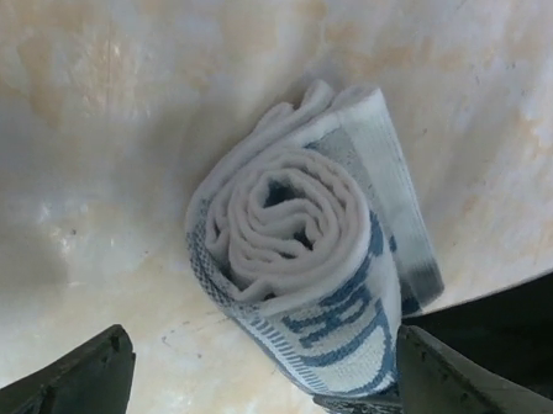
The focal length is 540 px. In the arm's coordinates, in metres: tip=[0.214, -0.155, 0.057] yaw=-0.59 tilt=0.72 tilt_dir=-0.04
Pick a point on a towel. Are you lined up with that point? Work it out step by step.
Towel: pixel (306, 237)
Where the gripper would land if lowered straight down: (244, 325)
Error right in the image ≈ 0.022 m
Error up in the image ≈ 0.022 m
Image right, in the arm's axes = (cos(yaw), sin(yaw)) = (cos(-0.59), sin(-0.59)) = (0.831, -0.556)
Image up, in the arm's axes = (-sin(yaw), cos(yaw)) = (0.556, 0.831)
Move = error right × image right + error up × image up = 0.022 × (0.831, -0.556) + 0.022 × (0.556, 0.831) = (0.031, 0.006) m
Target = tip + move = (0.214, -0.155) + (0.031, 0.006) = (0.245, -0.149) m
Distance to move = √(0.031² + 0.006²) = 0.032 m
Lined up (within 0.02 m)? 0.032 ≥ 0.02, so no
